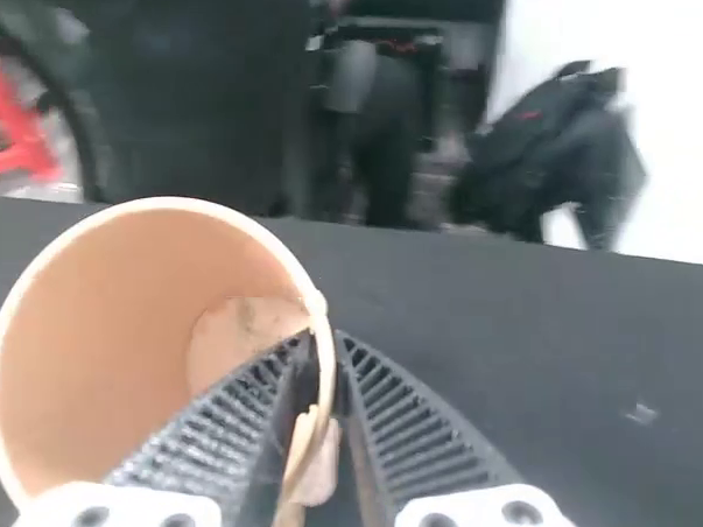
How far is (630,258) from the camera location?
477mm

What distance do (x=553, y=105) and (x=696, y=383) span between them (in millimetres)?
775

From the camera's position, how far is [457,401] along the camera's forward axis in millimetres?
407

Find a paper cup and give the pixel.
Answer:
(124, 330)

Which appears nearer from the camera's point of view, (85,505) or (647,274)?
(85,505)

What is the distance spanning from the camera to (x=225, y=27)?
26.75 inches

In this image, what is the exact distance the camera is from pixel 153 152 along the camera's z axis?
0.80 meters

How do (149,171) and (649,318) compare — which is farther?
(149,171)

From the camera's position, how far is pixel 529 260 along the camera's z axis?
48.0 centimetres

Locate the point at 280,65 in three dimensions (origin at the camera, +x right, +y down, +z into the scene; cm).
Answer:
(-10.2, -28.3, 75.4)

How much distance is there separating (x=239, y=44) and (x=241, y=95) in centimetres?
7.2

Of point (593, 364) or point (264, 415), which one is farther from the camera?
point (593, 364)

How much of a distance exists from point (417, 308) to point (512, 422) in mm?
117

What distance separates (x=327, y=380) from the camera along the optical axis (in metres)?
0.12

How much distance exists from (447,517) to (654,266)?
18.53 inches

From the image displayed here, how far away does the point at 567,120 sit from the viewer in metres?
1.06

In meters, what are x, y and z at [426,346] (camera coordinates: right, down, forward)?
(0.061, 0.068, 0.435)

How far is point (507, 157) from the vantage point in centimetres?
116.9
